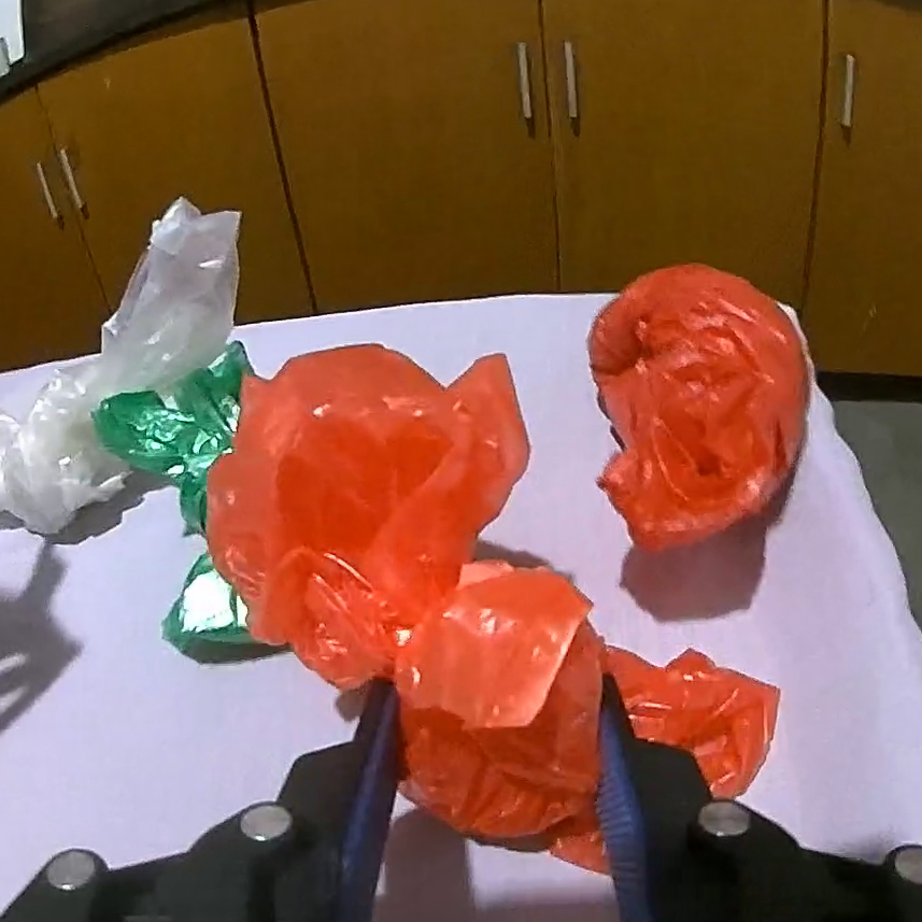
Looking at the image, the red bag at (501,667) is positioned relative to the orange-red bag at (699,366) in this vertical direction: down.
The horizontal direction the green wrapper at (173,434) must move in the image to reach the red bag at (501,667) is right.
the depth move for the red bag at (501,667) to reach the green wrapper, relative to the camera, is farther
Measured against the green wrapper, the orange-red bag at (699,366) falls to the right in the image.
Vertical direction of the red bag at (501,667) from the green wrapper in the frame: down
